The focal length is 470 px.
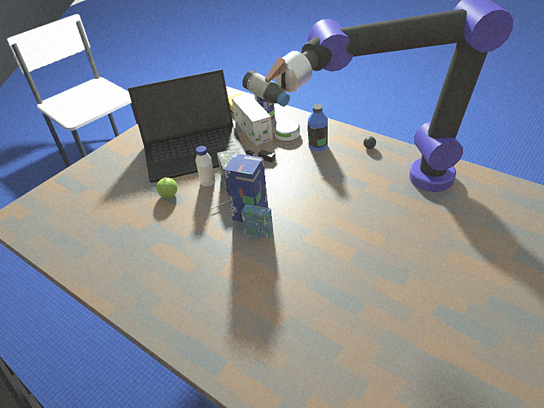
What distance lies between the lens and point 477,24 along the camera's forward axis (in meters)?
1.026

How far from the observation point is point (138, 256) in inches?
48.36

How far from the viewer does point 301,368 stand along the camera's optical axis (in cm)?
96.5

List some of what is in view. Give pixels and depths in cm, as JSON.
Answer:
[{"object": "bottle", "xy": [317, 129], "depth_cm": 145.8}, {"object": "block", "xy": [266, 156], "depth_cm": 147.9}, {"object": "can", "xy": [287, 130], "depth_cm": 155.3}, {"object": "box", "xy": [245, 183], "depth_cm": 119.2}]

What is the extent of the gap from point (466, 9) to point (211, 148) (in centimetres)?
83.4

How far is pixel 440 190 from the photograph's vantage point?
1.323 meters

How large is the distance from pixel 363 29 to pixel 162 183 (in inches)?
26.73

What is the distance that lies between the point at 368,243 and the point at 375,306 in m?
0.191

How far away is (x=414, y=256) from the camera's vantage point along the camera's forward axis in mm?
1163

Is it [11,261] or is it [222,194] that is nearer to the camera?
[222,194]

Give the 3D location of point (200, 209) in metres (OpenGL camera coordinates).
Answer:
(-0.202, -0.014, -1.348)

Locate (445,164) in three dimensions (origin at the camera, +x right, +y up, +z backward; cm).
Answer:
(46.6, 10.5, -127.8)

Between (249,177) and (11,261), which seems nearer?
(249,177)

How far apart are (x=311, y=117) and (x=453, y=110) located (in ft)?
1.396

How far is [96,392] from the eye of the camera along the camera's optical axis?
1.903 m

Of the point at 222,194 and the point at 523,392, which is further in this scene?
the point at 222,194

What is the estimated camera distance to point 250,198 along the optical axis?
122.1cm

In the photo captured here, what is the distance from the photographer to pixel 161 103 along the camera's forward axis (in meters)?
1.555
